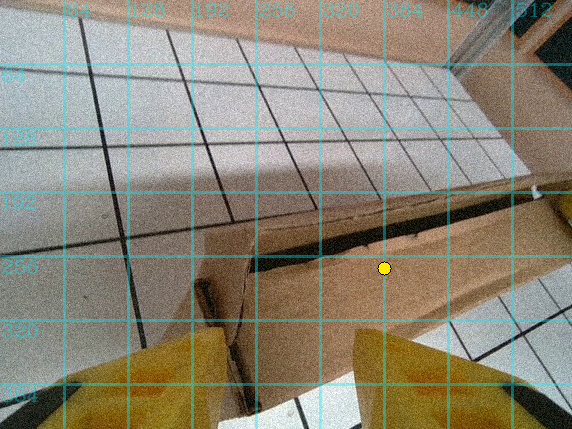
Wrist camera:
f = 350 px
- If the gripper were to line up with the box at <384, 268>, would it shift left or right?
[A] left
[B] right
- [B] right
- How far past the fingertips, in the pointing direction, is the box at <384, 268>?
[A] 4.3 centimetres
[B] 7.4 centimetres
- [B] 7.4 centimetres
